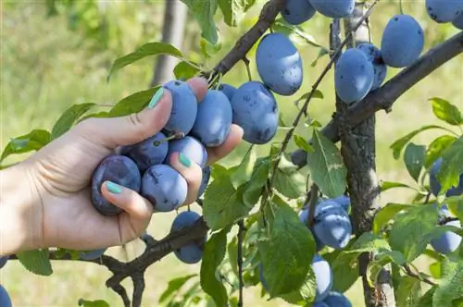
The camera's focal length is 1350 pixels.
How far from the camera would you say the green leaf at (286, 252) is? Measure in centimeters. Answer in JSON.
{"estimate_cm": 91.9}
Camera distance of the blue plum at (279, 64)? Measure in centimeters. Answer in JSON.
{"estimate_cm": 89.0}
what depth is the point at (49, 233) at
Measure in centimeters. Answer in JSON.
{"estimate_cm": 94.1}
